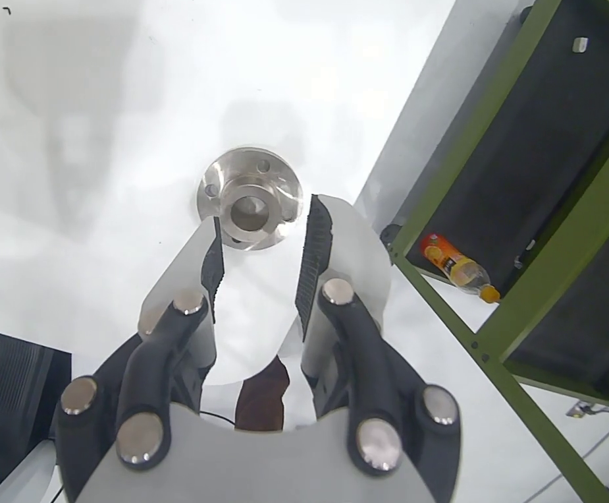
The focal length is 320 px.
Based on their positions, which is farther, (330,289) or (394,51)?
(394,51)

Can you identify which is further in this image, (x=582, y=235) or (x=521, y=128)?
(x=521, y=128)

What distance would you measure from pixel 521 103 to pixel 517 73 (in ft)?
0.214

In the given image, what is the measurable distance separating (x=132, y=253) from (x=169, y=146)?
2.69 inches

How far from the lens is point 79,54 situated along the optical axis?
0.411ft

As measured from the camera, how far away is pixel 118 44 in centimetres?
12.6

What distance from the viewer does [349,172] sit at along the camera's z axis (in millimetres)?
169

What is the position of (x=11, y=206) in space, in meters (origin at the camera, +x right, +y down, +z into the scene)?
(-0.163, -0.024, 0.152)

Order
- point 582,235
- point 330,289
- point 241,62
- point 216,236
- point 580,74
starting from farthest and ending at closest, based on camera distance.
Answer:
point 580,74, point 582,235, point 241,62, point 216,236, point 330,289

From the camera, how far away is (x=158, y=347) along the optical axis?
7.0 cm

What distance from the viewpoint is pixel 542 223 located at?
802 mm

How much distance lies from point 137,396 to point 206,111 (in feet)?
0.426

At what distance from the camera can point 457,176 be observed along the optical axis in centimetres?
69.7

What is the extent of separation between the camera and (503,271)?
0.851 metres

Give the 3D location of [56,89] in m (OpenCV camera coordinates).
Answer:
(-0.119, -0.077, 0.130)

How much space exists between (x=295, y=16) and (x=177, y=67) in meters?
0.059

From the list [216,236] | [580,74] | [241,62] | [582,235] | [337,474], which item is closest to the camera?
[337,474]

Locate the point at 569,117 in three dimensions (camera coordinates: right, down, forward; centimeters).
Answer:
(57.7, -28.7, 69.2)

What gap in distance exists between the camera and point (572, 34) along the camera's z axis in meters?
0.616

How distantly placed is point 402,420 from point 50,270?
0.669 feet

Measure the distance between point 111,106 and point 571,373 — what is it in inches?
31.45

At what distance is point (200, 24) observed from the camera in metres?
0.128

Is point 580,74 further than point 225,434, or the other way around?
point 580,74
